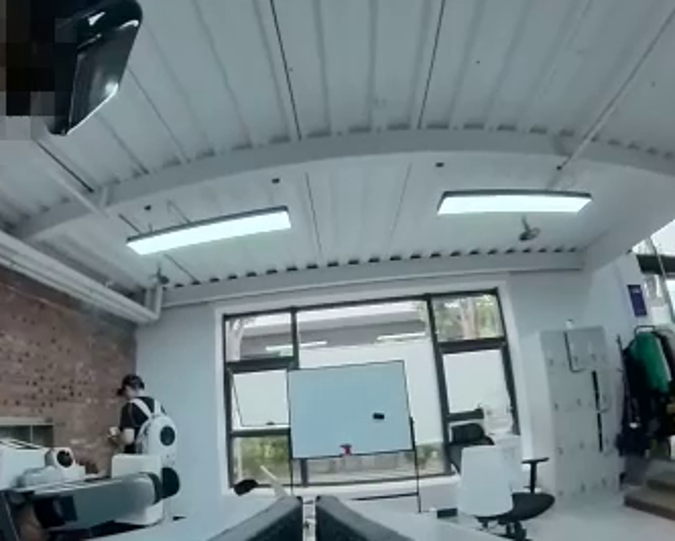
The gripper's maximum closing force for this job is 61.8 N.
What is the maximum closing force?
The maximum closing force is 61.8 N.
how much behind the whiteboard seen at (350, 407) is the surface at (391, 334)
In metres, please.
about 0.92 m
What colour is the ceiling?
The ceiling is white.
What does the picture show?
It shows a bright workshop-like room with large windows, a board on a stand, an office chair, lockers, hanging clothes and a person by a brick wall.
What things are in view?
In view are ceiling lights, windows, a board on a stand, an office chair, lockers, hanging clothes, pipes and a person wearing a backpack.
